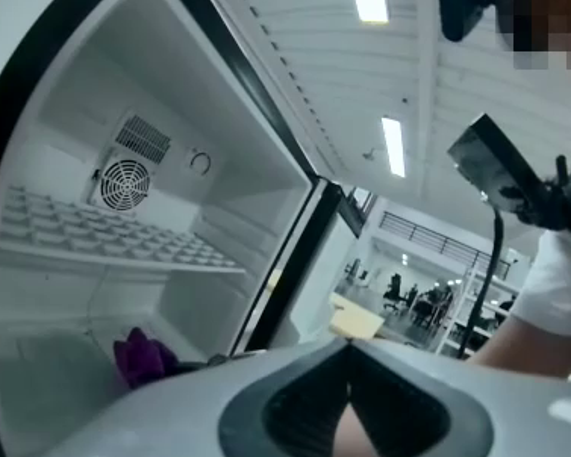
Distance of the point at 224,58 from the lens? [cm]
16 centimeters
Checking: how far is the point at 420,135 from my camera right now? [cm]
199 centimeters
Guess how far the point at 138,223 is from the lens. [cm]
34 centimeters
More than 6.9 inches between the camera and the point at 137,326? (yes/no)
Yes
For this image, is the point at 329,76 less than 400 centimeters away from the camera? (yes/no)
Yes
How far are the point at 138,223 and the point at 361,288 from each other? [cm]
456 centimeters
